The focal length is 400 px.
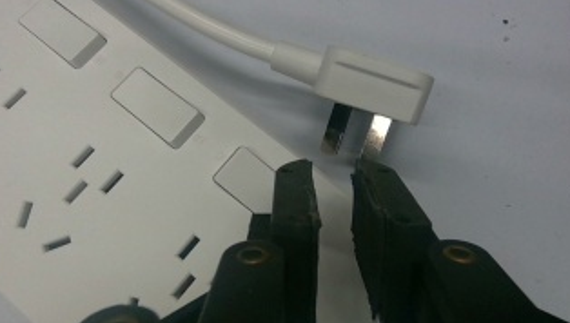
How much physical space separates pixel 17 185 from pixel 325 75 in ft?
0.33

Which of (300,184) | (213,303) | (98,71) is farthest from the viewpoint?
(98,71)

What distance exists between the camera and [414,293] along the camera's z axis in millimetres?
73

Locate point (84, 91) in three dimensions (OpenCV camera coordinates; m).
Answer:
(-0.065, -0.022, 0.129)

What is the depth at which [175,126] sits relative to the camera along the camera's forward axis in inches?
4.88

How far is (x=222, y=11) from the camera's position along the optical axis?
6.52 inches

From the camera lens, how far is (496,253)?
0.453 ft

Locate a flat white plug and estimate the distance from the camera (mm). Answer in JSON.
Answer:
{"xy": [374, 89], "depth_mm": 119}

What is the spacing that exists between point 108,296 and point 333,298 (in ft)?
0.21

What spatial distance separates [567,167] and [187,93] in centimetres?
14.3

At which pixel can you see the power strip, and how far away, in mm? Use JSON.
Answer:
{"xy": [49, 171], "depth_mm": 122}

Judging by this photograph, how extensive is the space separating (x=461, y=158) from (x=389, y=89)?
51mm

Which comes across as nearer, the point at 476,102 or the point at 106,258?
the point at 106,258

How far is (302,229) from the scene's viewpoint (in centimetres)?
7.3

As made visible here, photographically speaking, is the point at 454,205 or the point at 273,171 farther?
the point at 454,205

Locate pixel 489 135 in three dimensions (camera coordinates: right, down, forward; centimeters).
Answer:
(7.9, -1.0, 15.0)

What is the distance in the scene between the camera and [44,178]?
122 millimetres

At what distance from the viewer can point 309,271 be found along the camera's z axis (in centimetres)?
7.3

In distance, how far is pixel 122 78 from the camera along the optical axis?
0.13m
